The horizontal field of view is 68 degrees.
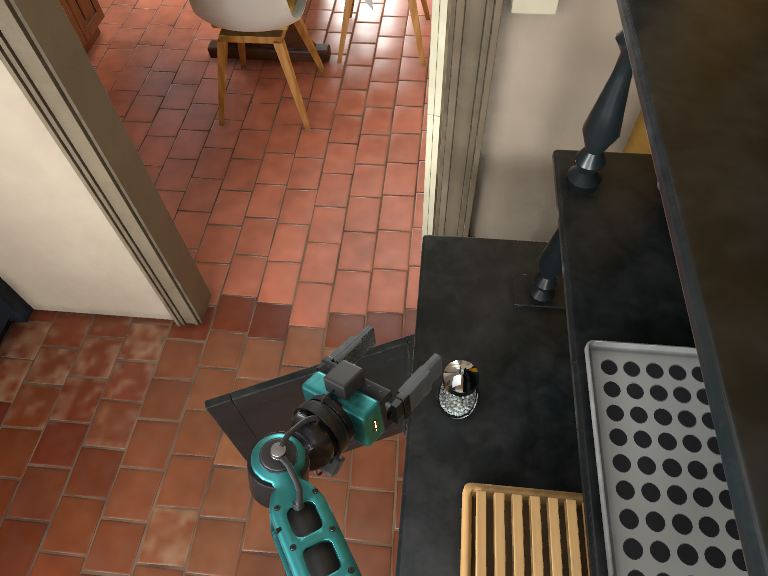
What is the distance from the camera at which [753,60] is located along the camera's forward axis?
1.619 feet

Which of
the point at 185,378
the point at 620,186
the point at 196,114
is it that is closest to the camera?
the point at 620,186

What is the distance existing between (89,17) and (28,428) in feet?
7.370

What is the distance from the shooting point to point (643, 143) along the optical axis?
1.138 m

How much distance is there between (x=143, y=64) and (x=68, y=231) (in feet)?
5.613

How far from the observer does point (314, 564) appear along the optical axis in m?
0.504

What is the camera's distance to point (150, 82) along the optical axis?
2.965 m

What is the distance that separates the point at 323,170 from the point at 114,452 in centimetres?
142.7

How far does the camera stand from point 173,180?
2560 mm

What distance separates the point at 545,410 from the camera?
916mm

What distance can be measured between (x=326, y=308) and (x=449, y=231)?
77.4 cm

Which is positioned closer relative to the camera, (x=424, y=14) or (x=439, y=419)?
(x=439, y=419)

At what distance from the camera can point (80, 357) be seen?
206.9 cm

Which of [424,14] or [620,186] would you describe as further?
[424,14]

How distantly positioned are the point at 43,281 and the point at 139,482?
2.621 feet

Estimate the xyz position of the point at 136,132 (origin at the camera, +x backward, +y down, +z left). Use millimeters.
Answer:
(-2749, -758, 1206)

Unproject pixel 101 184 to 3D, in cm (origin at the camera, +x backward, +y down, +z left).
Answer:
(-151.9, -27.9, 76.0)

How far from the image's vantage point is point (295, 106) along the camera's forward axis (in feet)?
9.264

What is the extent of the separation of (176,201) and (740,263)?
2.434 meters

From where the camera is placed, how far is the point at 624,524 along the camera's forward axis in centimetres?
54.3

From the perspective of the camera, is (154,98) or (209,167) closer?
(209,167)

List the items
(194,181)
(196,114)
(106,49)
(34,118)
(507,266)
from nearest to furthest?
1. (507,266)
2. (34,118)
3. (194,181)
4. (196,114)
5. (106,49)

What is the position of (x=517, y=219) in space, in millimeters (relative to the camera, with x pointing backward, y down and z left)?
(-1483, -180, -351)
